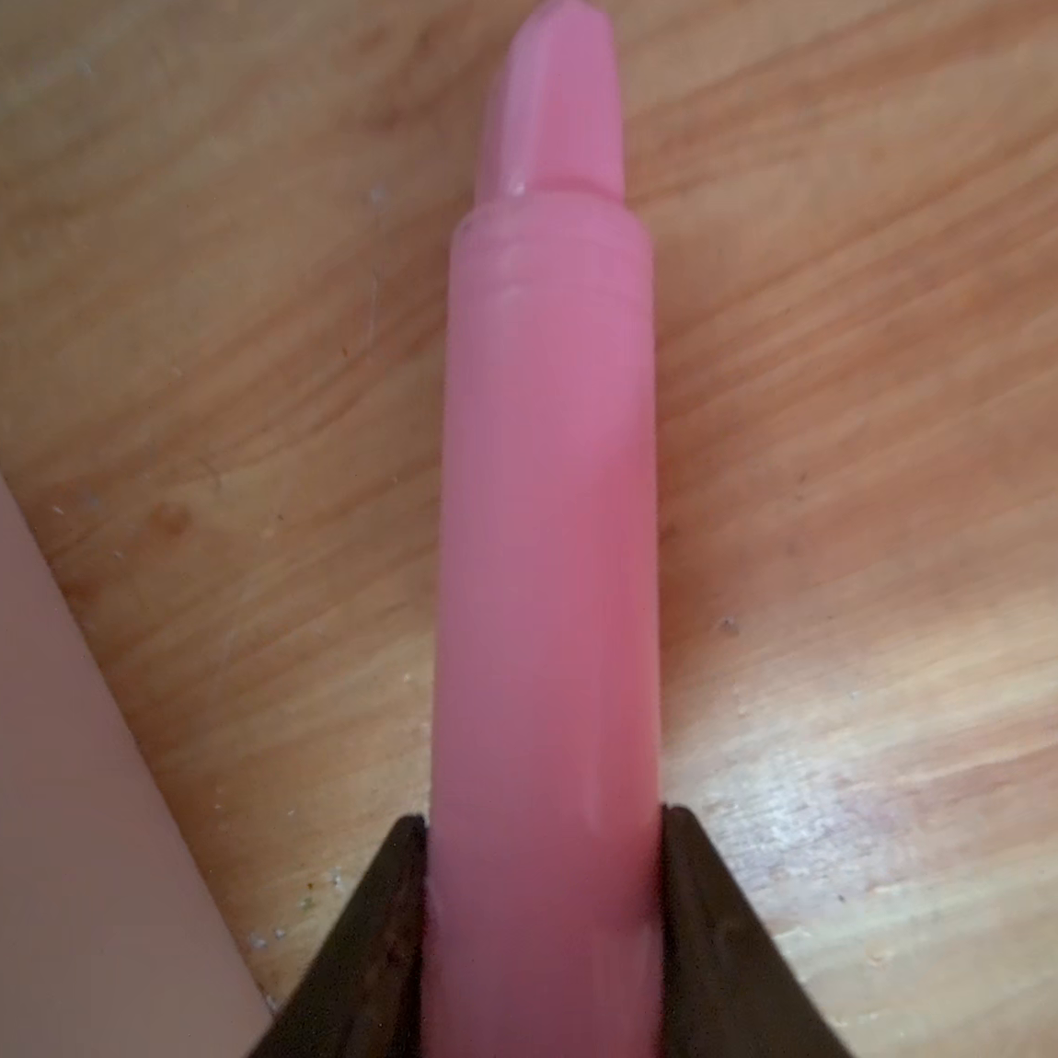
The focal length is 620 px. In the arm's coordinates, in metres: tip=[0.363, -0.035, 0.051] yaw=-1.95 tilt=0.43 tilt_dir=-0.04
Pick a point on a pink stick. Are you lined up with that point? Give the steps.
Pink stick: pixel (540, 979)
Spot straight below the gripper: (553, 846)
Error right in the picture ≈ 0.002 m
Error up in the picture ≈ -0.001 m
Picture right, in the arm's axes = (cos(yaw), sin(yaw)) = (cos(-1.95), sin(-1.95)) = (-0.370, -0.929)
Picture up, in the arm's axes = (-sin(yaw), cos(yaw)) = (0.929, -0.370)
Move = error right × picture right + error up × picture up = 0.002 × (-0.370, -0.929) + (-0.001) × (0.929, -0.370) = (-0.002, -0.001) m
Target = tip + move = (0.363, -0.035) + (-0.002, -0.001) = (0.361, -0.036) m
Distance to move = √((-0.002)² + (-0.001)²) = 0.002 m
Lined up (within 0.02 m)? 0.002 < 0.02, so yes
